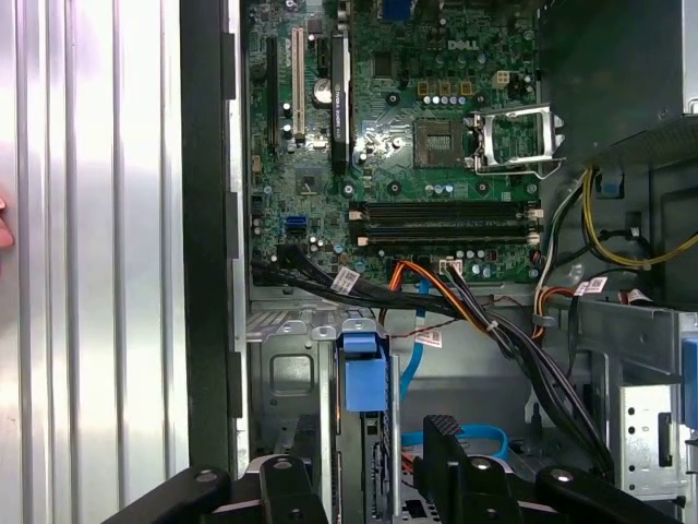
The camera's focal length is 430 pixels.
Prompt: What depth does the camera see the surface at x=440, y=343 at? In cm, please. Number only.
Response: 32.7

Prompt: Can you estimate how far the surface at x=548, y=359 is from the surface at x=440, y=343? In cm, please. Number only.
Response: 7.5

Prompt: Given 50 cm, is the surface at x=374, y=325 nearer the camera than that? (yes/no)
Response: yes

